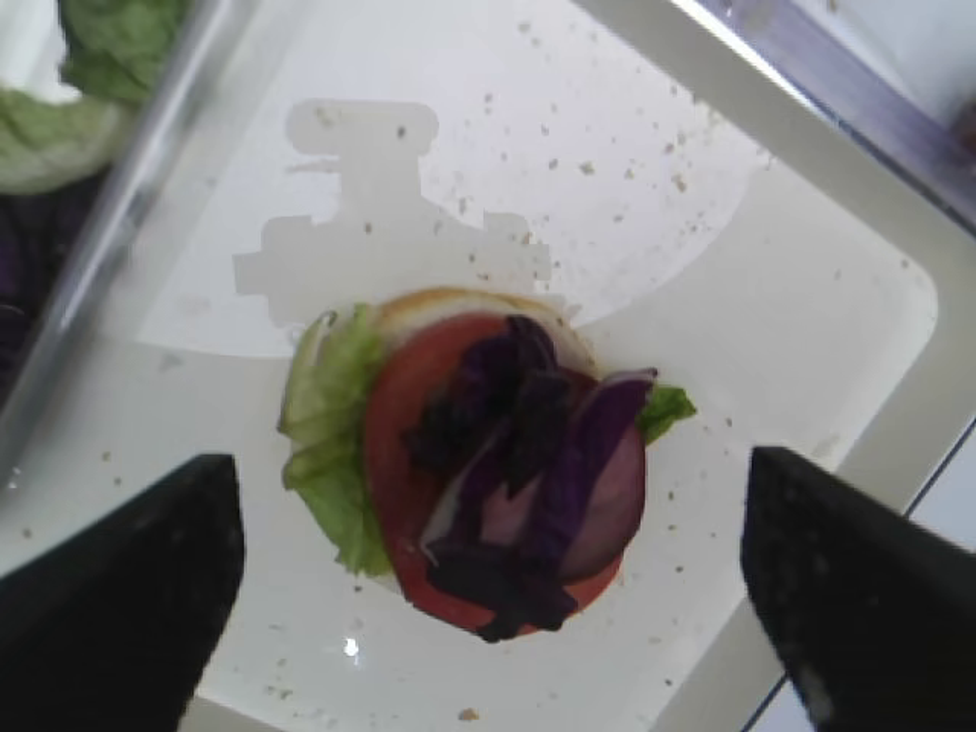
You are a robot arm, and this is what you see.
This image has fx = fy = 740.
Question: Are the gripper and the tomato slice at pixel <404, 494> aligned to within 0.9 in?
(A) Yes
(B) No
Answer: B

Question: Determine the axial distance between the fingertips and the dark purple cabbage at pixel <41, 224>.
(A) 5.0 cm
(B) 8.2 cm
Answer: B

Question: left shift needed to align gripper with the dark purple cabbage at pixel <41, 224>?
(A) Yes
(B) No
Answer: A

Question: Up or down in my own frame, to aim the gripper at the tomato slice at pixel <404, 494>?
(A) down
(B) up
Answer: A

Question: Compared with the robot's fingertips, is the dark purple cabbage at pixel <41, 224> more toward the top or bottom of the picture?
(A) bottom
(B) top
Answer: B

